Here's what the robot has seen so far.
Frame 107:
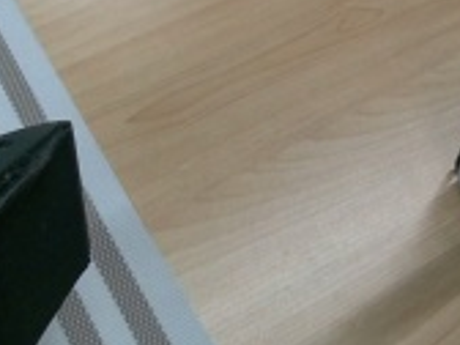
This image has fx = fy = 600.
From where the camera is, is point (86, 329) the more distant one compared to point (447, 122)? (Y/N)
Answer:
N.
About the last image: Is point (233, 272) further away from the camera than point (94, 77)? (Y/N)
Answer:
N.
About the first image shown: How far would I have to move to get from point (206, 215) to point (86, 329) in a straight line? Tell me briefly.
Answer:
Straight-line distance, point (206, 215) to point (86, 329): 6.9 cm.
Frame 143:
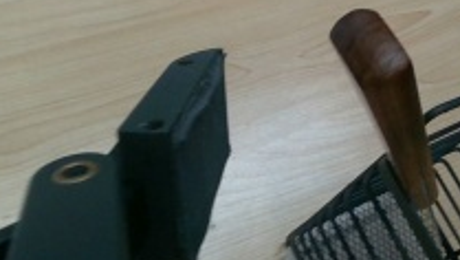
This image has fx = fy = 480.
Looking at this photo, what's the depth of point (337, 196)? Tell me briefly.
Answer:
Point (337, 196) is at a depth of 19.2 cm.
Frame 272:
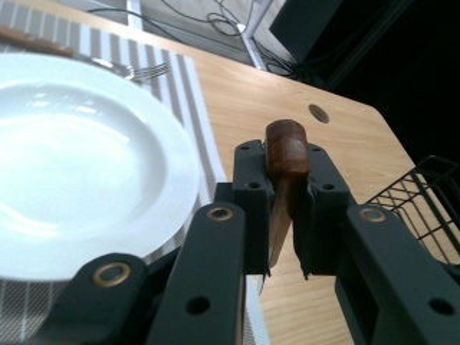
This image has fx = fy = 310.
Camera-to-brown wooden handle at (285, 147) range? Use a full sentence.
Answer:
The camera sees the brown wooden handle at (285, 147) at a depth of 9.1 cm.
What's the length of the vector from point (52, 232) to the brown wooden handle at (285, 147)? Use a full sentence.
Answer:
The distance from point (52, 232) to the brown wooden handle at (285, 147) is 20.9 cm.
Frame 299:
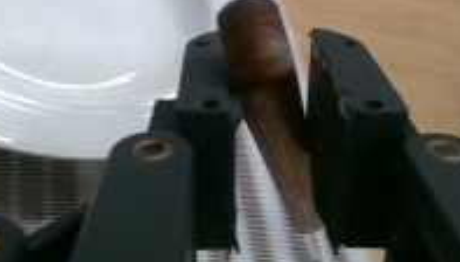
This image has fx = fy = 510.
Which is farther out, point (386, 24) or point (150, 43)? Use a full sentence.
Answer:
Out of point (386, 24) and point (150, 43), the one further from the camera is point (386, 24).
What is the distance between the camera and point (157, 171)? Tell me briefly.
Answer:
The range from the camera to point (157, 171) is 7.0 cm.
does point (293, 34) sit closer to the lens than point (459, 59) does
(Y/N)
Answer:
Y.
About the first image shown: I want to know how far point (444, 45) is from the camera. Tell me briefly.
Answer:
Point (444, 45) lies at roughly 32.3 cm from the camera.
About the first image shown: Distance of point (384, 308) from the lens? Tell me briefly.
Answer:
The z-distance from the camera to point (384, 308) is 25.5 cm.
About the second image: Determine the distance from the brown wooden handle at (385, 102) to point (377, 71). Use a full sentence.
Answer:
A string stretched from the brown wooden handle at (385, 102) to point (377, 71) would measure 0.8 cm.
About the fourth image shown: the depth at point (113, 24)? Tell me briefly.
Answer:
The z-distance from the camera to point (113, 24) is 26.7 cm.
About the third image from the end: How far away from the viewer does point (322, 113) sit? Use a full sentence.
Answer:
Relative to the camera, point (322, 113) sits at a depth of 30.2 cm.
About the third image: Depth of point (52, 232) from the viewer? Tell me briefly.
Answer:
In camera coordinates, point (52, 232) has a depth of 23.5 cm.
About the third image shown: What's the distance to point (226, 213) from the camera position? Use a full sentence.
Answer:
The estimated depth of point (226, 213) from the camera is 7.7 cm.
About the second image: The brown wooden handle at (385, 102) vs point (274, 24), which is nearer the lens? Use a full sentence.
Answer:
Comparing how far the brown wooden handle at (385, 102) and point (274, 24) are from the camera, the nearer is the brown wooden handle at (385, 102).
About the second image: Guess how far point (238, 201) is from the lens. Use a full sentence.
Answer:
From where the picture was taken, point (238, 201) is about 26.8 cm away.
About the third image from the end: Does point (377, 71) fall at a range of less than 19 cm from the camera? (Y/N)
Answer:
Y.
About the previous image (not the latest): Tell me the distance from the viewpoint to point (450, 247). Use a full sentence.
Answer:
The estimated depth of point (450, 247) from the camera is 49.8 cm.
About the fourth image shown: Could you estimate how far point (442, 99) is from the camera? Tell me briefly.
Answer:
The distance from the camera to point (442, 99) is 39.5 cm.
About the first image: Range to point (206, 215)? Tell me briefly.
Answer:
Looking through the camera, point (206, 215) is about 28.1 cm away.
